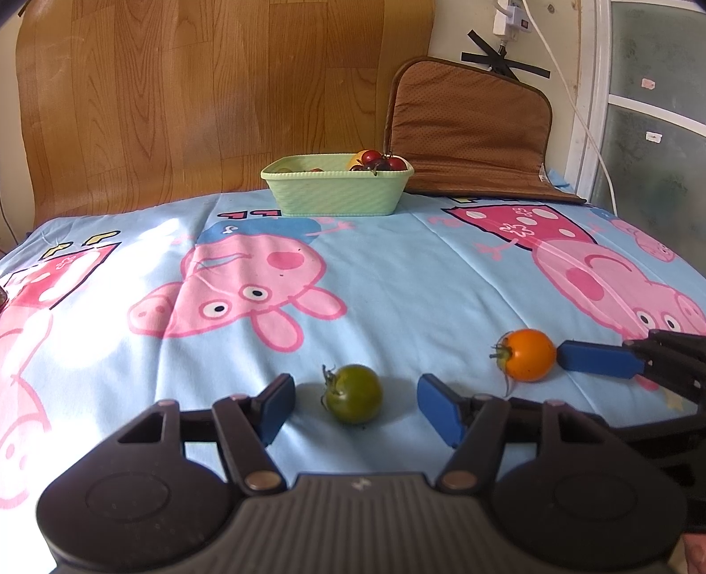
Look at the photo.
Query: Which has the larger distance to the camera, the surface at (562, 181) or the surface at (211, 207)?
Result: the surface at (562, 181)
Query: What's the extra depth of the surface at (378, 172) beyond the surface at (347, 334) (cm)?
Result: 13.2 cm
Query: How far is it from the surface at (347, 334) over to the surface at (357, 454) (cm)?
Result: 7.8 cm
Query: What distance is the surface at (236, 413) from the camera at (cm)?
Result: 8.5 cm
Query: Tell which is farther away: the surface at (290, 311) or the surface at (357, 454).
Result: the surface at (290, 311)
